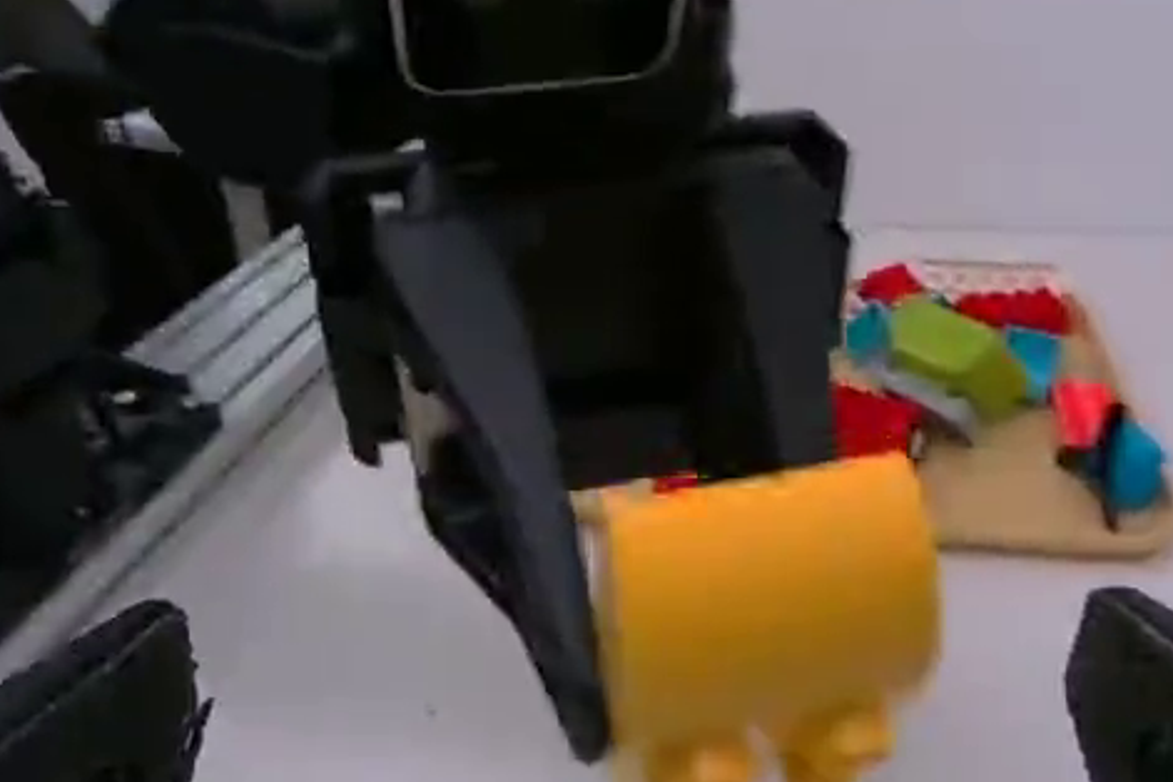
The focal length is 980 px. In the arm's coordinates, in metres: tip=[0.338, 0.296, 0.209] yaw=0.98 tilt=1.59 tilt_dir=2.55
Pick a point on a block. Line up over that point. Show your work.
Block: at (763, 588)
Where the gripper would land: below the picture
Gap right in the picture ≈ 0.015 m
Gap up in the picture ≈ 0.019 m
Picture right, in the arm's axes = (cos(yaw), sin(yaw)) = (cos(0.98), sin(0.98)) = (0.557, 0.830)
Picture up, in the arm's axes = (-sin(yaw), cos(yaw)) = (-0.830, 0.557)
Move = gap right * picture right + gap up * picture up = 0.015 * (0.557, 0.830) + 0.019 * (-0.830, 0.557) = (-0.007, 0.023) m
Goal = tip + move = (0.338, 0.296) + (-0.007, 0.023) = (0.331, 0.319) m
Distance to move = sqrt((-0.007)^2 + 0.023^2) = 0.024 m
Lined up to begin with (within 0.02 m)? 0.024 >= 0.02, so no
